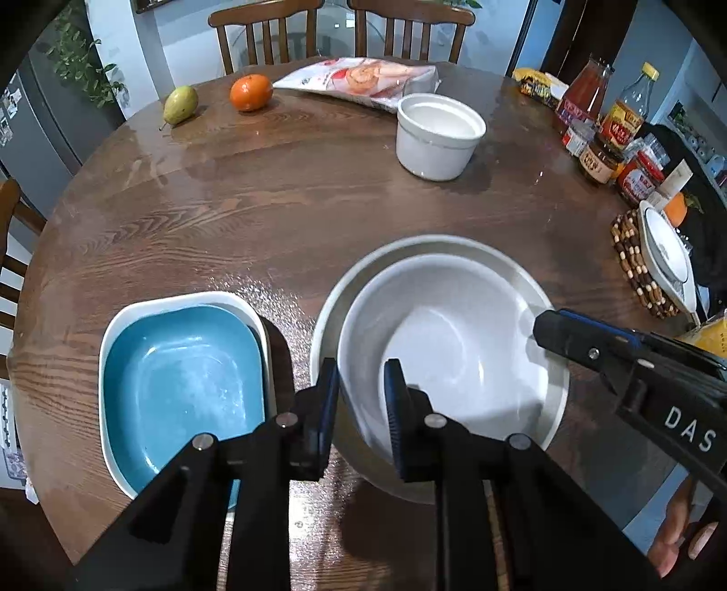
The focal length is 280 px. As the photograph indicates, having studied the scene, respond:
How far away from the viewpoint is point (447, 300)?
0.521ft

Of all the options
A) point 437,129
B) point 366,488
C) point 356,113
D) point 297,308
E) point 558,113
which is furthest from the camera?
point 558,113

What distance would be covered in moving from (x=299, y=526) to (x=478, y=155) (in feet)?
1.27

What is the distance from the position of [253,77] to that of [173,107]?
133mm

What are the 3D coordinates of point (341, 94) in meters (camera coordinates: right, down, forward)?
(-0.031, -0.263, 0.292)

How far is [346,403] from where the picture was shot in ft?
0.38

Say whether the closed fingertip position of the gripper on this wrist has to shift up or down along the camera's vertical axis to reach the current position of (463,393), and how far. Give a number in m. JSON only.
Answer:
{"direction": "down", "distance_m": 0.020}

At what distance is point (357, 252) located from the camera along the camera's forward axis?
213 millimetres

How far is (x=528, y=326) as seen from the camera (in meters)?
0.14

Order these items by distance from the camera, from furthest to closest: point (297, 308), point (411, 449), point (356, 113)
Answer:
1. point (356, 113)
2. point (297, 308)
3. point (411, 449)

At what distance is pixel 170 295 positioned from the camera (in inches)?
7.44

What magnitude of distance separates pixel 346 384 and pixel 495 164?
297 millimetres

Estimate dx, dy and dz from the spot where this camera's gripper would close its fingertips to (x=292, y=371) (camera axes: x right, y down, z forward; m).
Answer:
(-0.047, 0.013, 0.044)

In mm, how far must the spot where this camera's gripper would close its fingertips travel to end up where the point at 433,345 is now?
48

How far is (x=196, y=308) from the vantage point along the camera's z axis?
154mm

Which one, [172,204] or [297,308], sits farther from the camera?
[172,204]

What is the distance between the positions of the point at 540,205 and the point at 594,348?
0.23 metres

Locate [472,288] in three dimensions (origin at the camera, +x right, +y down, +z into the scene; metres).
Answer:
(0.062, -0.005, 0.153)

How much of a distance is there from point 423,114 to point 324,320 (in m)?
0.23

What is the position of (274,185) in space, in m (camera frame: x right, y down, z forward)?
(-0.086, -0.107, 0.239)

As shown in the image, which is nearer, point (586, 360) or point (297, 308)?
point (586, 360)

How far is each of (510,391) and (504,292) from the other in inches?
2.27

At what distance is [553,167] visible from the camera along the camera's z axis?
292 mm

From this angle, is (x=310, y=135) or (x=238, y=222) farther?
(x=310, y=135)

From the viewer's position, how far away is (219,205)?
0.23 metres

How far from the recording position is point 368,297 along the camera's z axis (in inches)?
5.30

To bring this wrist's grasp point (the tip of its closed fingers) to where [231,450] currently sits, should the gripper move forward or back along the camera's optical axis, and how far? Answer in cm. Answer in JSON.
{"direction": "back", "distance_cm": 6.2}
